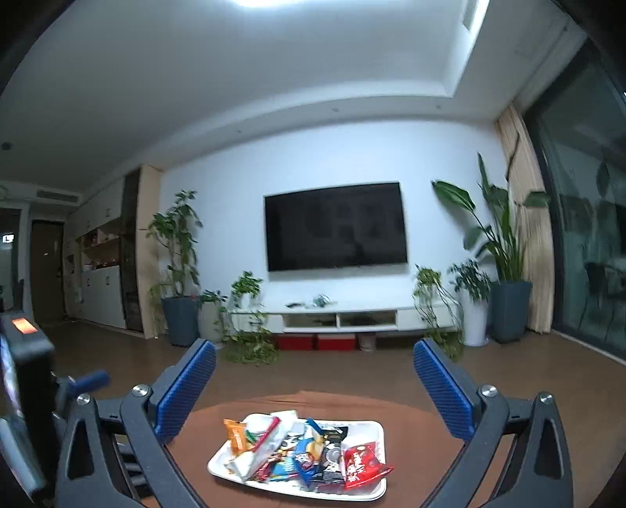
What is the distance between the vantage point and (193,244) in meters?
2.38

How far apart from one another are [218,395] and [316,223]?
5.320 ft

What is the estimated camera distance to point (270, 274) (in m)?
2.25

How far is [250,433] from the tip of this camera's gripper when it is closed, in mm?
305

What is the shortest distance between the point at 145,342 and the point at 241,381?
154.6 centimetres

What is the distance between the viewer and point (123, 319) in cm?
234.3

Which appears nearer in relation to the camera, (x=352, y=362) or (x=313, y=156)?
(x=352, y=362)

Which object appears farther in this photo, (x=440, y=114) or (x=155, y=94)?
(x=440, y=114)

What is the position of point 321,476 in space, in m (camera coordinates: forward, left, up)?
(0.238, -0.010, -0.282)

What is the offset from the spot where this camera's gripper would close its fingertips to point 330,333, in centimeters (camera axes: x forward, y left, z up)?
(187.5, -13.8, -49.8)

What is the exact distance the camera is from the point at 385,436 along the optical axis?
1.156 feet

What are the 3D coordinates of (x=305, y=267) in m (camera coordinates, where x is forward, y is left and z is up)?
(2.173, 0.080, 0.033)

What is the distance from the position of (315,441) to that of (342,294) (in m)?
1.84

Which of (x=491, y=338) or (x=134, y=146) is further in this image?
(x=134, y=146)

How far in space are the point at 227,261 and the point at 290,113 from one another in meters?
1.63

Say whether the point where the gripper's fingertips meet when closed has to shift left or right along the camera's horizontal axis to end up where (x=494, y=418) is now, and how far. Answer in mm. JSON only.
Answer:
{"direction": "right", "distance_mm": 54}

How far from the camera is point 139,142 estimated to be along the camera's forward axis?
2.11 meters

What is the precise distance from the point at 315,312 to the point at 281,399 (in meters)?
1.41

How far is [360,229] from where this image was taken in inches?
82.05

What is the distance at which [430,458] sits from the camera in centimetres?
26.6

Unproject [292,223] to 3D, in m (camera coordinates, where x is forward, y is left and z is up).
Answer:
(2.183, 0.197, 0.435)

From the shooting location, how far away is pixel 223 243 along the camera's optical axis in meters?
2.32

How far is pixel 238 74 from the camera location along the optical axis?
1.53 meters

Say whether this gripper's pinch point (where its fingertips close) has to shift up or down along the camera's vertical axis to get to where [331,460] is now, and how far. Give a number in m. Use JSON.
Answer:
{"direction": "down", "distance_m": 0.235}

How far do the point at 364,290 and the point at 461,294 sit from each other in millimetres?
863
